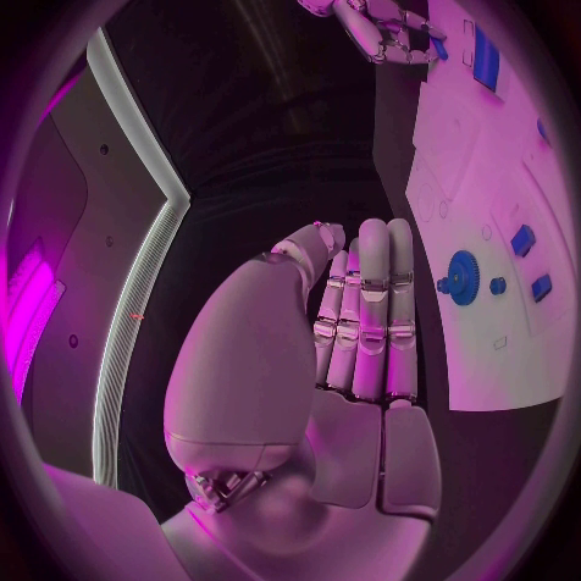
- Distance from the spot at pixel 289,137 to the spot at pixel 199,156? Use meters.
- 0.989 meters
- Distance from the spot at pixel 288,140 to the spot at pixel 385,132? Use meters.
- 0.875 meters
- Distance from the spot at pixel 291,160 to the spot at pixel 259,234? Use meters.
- 0.570 meters
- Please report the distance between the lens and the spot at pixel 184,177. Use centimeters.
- 156.2 centimeters
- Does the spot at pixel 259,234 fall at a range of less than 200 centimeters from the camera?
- yes
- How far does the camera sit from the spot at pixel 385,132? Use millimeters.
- 422 millimeters
